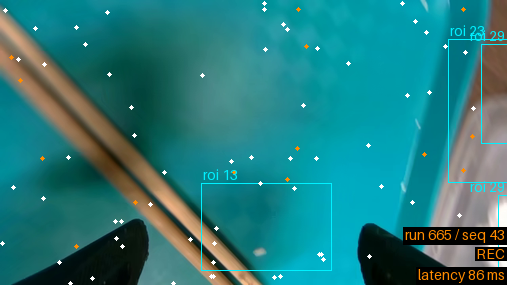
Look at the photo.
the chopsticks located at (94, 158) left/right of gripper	Left
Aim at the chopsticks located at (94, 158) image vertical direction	Up
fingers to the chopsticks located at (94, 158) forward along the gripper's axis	3.0 centimetres
